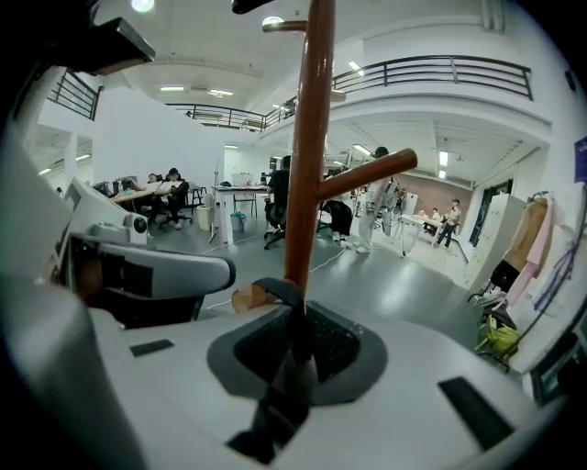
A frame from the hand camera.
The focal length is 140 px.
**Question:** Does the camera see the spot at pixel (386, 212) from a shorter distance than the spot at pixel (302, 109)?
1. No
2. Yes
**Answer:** 1. No

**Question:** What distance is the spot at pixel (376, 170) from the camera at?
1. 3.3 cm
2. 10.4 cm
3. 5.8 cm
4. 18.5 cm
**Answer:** 2. 10.4 cm

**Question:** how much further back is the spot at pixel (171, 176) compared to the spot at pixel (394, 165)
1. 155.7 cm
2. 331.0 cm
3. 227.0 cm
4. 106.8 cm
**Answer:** 3. 227.0 cm

